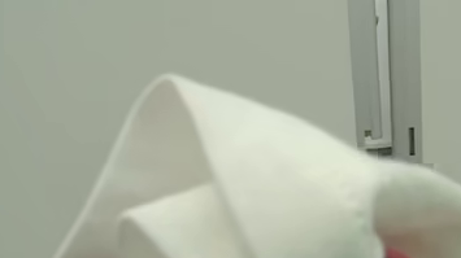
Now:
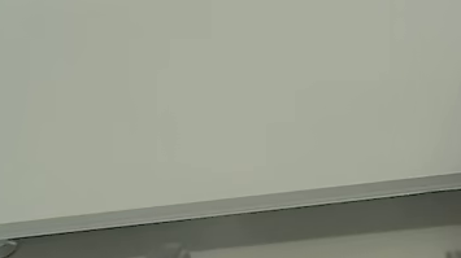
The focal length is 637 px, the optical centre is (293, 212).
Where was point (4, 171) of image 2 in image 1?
out of view
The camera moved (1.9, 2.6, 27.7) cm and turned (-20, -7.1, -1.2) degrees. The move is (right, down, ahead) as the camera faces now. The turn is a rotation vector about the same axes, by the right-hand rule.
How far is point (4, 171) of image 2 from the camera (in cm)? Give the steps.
Match in image 1: out of view, so can't triangulate
Depth by eye ≈ 64.5 cm
